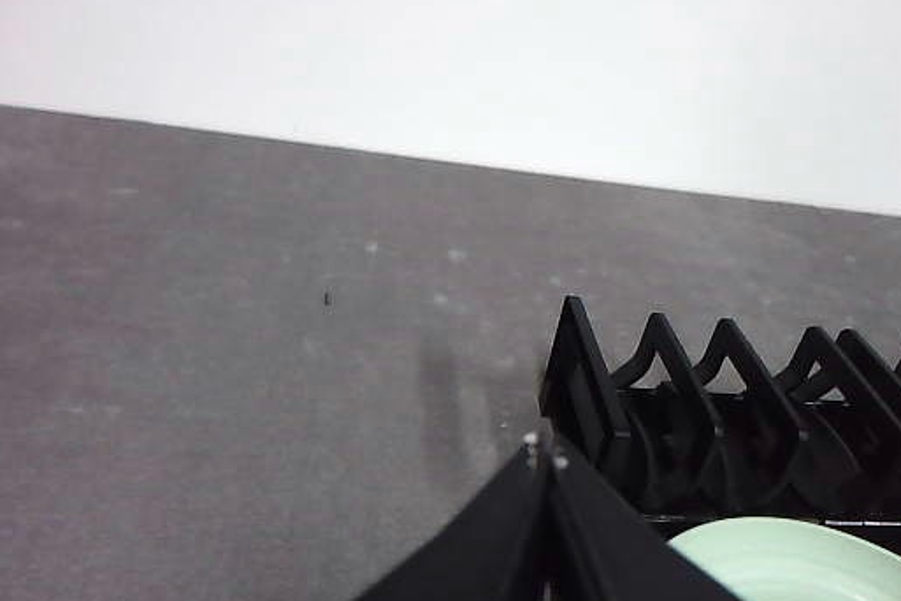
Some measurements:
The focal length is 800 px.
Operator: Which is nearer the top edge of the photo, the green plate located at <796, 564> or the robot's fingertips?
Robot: the robot's fingertips
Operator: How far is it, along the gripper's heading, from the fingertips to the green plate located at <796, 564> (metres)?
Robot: 0.211
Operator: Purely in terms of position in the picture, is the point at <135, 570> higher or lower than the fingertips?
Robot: lower
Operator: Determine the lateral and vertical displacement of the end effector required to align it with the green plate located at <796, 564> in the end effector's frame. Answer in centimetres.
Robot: right by 12.4, down by 18.9
